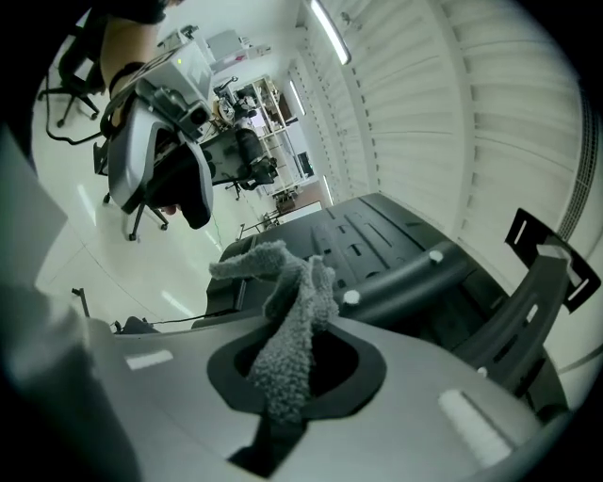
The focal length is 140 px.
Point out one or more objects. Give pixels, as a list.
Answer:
- cloth (287, 329)

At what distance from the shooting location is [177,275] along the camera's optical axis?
1.124m

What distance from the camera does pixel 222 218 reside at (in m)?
2.340

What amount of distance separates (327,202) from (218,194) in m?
4.102

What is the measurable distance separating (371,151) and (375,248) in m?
2.772

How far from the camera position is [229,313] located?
0.985 ft

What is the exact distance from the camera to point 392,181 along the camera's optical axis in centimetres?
206.1

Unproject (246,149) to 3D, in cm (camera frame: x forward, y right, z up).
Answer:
(103.3, -47.4, 77.1)

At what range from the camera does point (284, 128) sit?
4.010m

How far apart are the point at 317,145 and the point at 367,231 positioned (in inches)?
215.17

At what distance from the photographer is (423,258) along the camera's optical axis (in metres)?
0.116

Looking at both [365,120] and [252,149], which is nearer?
[252,149]

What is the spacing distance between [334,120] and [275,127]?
2.120 m

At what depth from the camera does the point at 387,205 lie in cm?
47.4

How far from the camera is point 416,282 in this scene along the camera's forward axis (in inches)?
4.16

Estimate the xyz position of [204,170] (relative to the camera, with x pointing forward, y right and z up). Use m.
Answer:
(0.127, -0.106, 0.075)

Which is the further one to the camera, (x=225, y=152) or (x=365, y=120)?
(x=365, y=120)

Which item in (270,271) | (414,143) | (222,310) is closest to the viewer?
(270,271)
